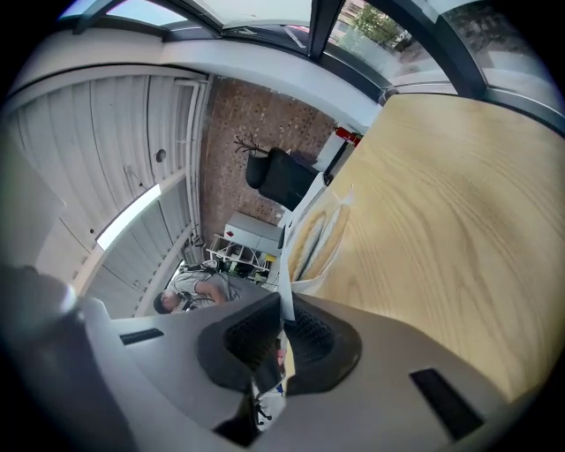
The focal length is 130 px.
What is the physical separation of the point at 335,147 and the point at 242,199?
2198 millimetres

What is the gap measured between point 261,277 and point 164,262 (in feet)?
8.87

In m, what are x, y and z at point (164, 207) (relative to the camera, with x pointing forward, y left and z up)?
(2.258, 2.505, 0.436)

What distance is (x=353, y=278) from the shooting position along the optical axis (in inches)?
8.49

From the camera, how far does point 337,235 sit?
11.83 inches

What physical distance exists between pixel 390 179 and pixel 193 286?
133.9 centimetres

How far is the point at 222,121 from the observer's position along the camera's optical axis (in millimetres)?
1847

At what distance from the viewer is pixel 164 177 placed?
6.370ft

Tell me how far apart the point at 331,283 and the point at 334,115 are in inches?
78.50

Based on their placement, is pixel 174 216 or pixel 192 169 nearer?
pixel 192 169

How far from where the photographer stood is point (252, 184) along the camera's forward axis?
1.10 metres

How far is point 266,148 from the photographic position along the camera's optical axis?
7.112 feet

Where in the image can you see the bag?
(314,234)

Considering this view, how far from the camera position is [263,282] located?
3.78m

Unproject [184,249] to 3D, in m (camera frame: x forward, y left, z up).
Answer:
(3.652, 3.119, -0.657)

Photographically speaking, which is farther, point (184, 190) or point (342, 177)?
point (184, 190)

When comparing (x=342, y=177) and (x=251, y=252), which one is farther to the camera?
(x=251, y=252)

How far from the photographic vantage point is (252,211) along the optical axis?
321.8 centimetres
